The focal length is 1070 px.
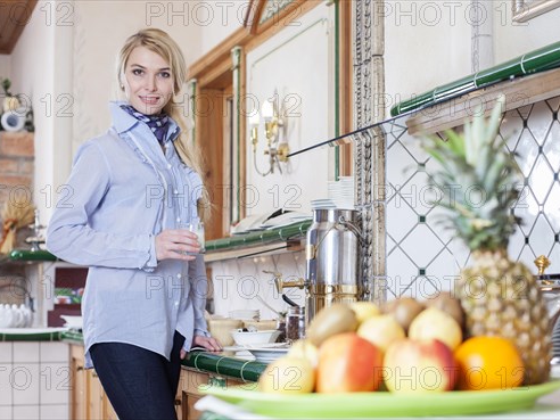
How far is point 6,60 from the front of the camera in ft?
24.4

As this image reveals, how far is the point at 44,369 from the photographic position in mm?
4499

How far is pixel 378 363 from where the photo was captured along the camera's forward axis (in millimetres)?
1116

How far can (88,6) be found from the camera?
552cm

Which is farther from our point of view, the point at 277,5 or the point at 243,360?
the point at 277,5

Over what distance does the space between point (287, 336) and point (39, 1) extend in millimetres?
3773

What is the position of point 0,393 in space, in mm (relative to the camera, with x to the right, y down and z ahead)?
(-1159, 760, 4398)

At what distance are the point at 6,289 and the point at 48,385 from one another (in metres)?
1.86

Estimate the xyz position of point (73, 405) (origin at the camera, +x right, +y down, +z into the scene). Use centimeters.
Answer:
(-87, 82, 446)

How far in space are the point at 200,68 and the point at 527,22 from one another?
3085 millimetres

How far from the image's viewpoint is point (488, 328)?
46.4 inches

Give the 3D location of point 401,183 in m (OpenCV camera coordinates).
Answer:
(0.33, -0.07, 2.91)

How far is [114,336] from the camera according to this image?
235 centimetres

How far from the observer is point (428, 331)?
3.81 ft

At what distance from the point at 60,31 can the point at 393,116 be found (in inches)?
132

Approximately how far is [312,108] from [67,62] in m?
2.09

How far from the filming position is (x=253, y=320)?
348 centimetres

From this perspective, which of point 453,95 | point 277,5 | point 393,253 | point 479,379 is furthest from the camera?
point 277,5

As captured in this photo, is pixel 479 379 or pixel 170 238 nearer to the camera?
pixel 479 379

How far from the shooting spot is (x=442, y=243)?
272 cm

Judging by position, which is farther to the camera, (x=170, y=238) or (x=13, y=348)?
(x=13, y=348)

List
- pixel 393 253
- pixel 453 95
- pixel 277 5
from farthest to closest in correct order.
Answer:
pixel 277 5 → pixel 393 253 → pixel 453 95

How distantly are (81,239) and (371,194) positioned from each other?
37.8 inches
